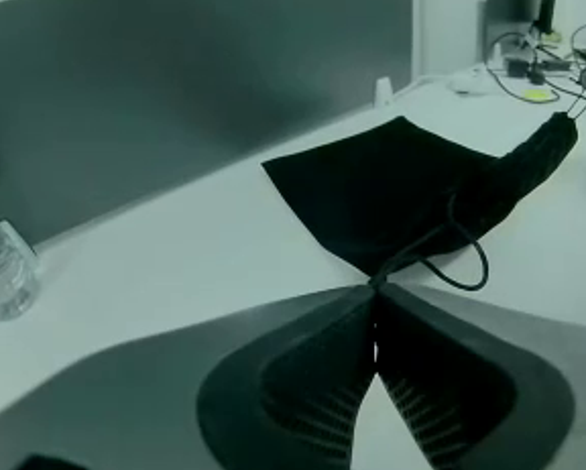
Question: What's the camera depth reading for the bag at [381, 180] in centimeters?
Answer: 35.1 cm

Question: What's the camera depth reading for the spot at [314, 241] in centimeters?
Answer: 30.4 cm

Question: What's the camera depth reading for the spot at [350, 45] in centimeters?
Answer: 43.0 cm

